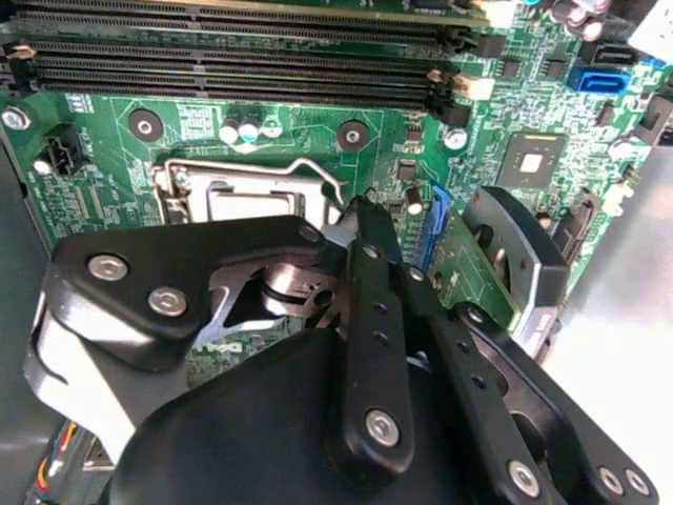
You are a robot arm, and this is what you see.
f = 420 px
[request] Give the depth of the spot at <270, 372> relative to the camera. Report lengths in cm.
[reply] 7.3 cm.
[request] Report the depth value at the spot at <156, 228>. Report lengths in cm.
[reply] 8.7 cm.
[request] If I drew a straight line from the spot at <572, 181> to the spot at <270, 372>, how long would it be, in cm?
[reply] 15.8 cm.
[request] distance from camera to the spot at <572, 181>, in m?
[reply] 0.174 m.
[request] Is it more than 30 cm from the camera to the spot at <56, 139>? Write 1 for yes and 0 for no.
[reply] 0
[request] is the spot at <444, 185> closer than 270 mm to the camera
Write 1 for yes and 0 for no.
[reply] 1
